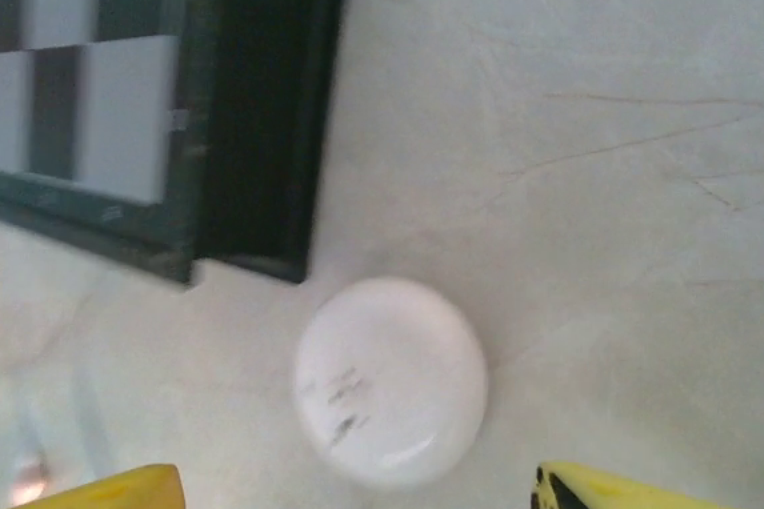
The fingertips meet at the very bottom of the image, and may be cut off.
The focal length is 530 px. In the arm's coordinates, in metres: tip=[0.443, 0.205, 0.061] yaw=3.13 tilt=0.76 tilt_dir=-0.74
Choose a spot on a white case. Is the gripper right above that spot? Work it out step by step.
White case: pixel (391, 381)
Spot straight below the gripper: (424, 456)
Gap right in the picture ~ -0.006 m
Gap up in the picture ~ 0.016 m
Picture right, in the arm's axes = (cos(yaw), sin(yaw)) = (cos(3.13), sin(3.13)) = (-1.000, 0.012)
Picture up, in the arm's axes = (-sin(yaw), cos(yaw)) = (-0.012, -1.000)
Move = gap right * picture right + gap up * picture up = -0.006 * (-1.000, 0.012) + 0.016 * (-0.012, -1.000) = (0.006, -0.016) m
Goal = tip + move = (0.443, 0.205) + (0.006, -0.016) = (0.449, 0.189) m
Length of the move = sqrt(0.006**2 + (-0.016)**2) = 0.017 m
Lined up (within 0.02 m)? 0.017 < 0.02, so yes
